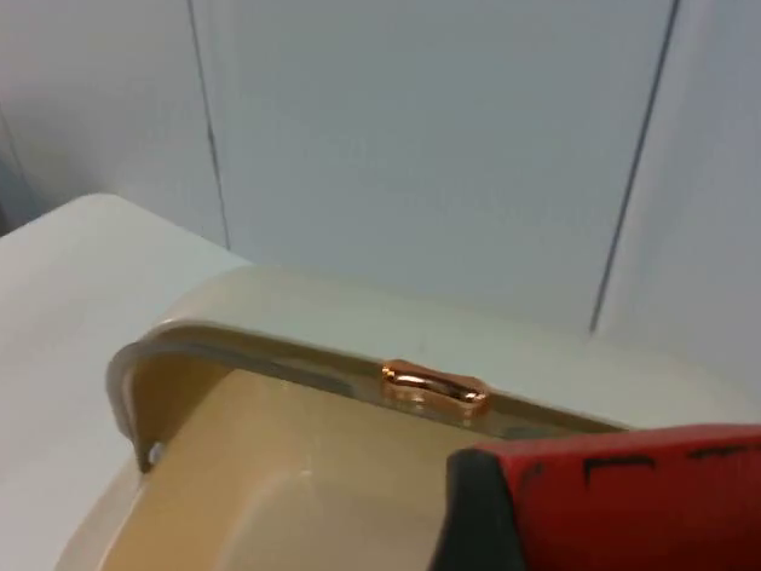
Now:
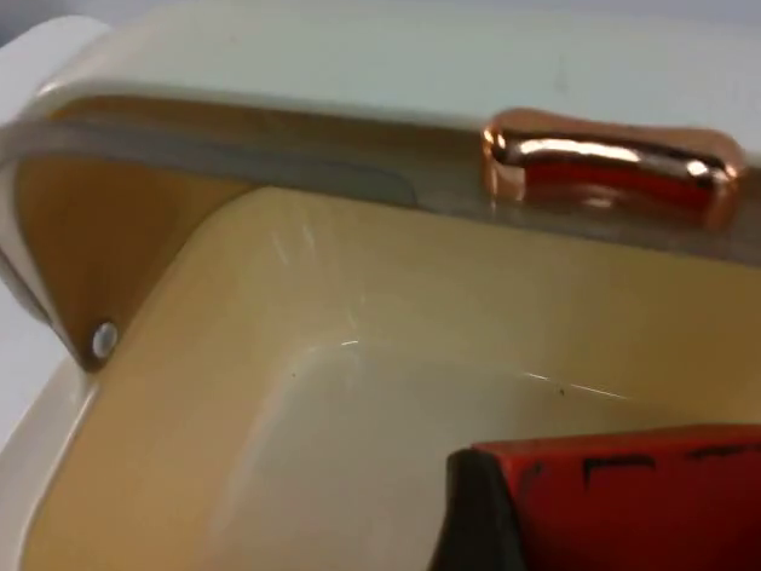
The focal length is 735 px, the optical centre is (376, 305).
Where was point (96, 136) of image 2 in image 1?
[190, 347]
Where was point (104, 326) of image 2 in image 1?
[157, 443]
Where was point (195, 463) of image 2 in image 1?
[192, 546]
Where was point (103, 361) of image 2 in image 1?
[152, 466]
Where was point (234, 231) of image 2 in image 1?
[235, 386]
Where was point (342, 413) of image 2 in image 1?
[296, 519]
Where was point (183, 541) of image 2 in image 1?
out of view
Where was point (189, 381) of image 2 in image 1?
[196, 486]
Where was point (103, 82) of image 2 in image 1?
[196, 322]
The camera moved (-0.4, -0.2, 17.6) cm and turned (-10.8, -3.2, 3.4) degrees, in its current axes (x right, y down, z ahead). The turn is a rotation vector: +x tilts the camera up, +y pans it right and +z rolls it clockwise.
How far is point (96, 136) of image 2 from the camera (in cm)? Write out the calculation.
Same point in image 1: (190, 347)
Lens distortion: small
Corrected for the turn = (190, 347) rotated by (10.8, 3.2, -3.4) degrees = (231, 218)
Parallax in x = 231 - 96 = 135 px
Pixels from centre = 231 - 376 = -145 px
Depth = (focal length × move right - pixels from centre × move ahead) / parallax = (735 × (-0.4) - (-145) × 17.6) / 135 = (-294 - (-2552)) / 135 = 2258 / 135 = 16.7 cm
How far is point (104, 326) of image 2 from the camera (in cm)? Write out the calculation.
Same point in image 1: (157, 443)
Lens distortion: small
Corrected for the turn = (157, 443) rotated by (10.8, 3.2, -3.4) degrees = (209, 313)
Parallax in x = 209 - 104 = 105 px
Pixels from centre = 209 - 376 = -167 px
Depth = (focal length × move right - pixels from centre × move ahead) / parallax = (735 × (-0.4) - (-167) × 17.6) / 105 = (-294 - (-2939.2)) / 105 = 2645.2 / 105 = 25.2 cm
